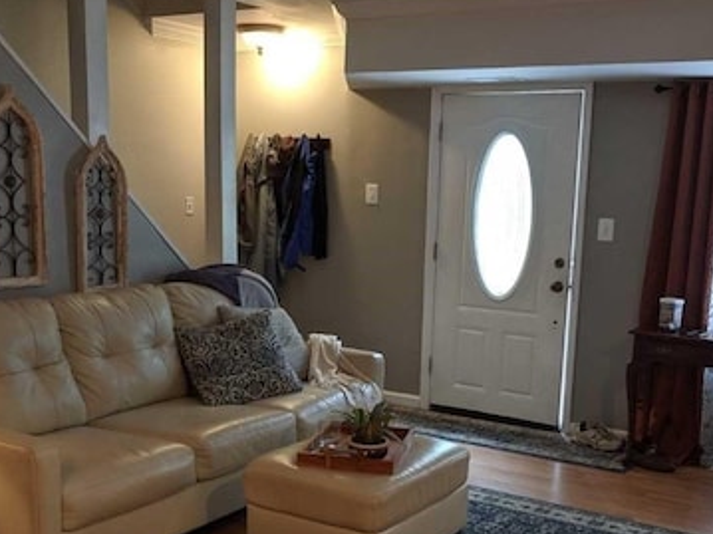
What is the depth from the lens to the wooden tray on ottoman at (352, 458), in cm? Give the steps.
Edges: (297, 451), (406, 451)
Real size across the view ≈ 37.4 cm
Size in pixels = 406 − 297 = 109 px
Focal length ≈ 930 px
Depth = focal length × real size / size in pixels = 930 × 37.4 / 109 = 319.1 cm
